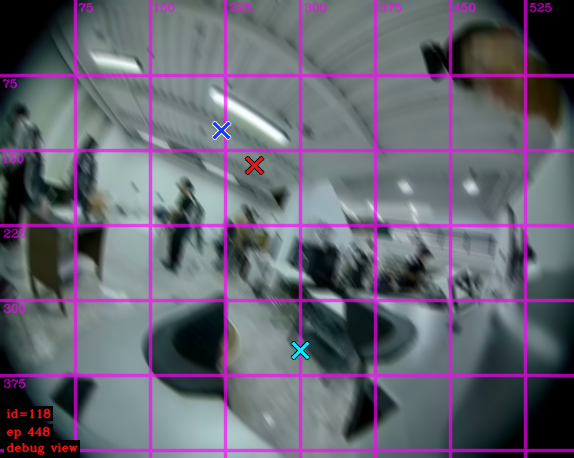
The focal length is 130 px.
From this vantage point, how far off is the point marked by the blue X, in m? About 2.12 m.
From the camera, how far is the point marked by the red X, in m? About 3.33 m.
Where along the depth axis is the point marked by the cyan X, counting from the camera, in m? About 1.36 m.
